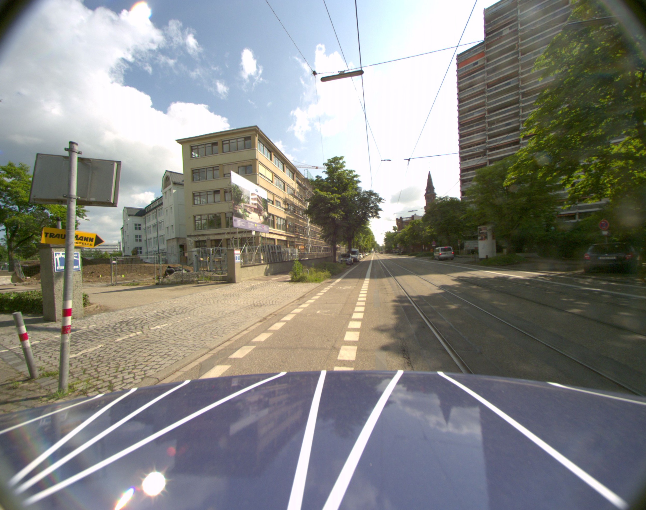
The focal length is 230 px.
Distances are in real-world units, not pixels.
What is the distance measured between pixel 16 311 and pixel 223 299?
18.4 feet

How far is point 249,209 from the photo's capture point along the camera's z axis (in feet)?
51.8

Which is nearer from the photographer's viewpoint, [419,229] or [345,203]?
[345,203]

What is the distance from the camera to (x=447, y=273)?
14.2 meters

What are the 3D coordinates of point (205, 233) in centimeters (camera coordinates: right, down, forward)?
(-1908, -389, 3659)

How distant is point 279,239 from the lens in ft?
138

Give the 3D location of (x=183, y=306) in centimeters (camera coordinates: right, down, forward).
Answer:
(-492, 171, 793)

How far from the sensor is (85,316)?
6.47 meters

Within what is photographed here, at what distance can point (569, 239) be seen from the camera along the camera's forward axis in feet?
65.9

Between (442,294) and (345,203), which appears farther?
(345,203)

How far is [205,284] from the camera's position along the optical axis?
44.0 ft

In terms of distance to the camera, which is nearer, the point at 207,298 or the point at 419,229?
the point at 207,298

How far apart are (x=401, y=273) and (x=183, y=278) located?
1599cm

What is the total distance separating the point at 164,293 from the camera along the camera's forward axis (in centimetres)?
1079

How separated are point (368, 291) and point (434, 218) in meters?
34.8

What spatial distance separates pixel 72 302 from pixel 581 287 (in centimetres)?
1634

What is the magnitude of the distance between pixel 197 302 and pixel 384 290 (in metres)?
7.31

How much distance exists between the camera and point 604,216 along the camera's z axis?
15.5 m

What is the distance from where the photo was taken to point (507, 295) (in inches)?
286

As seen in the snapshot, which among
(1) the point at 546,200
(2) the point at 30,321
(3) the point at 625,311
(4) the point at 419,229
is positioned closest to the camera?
(3) the point at 625,311

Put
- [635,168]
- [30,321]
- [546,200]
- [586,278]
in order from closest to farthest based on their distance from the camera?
[30,321] < [586,278] < [635,168] < [546,200]

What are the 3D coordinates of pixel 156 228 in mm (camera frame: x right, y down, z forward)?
(-50110, -8547, 67933)

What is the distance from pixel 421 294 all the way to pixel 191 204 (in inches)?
1565
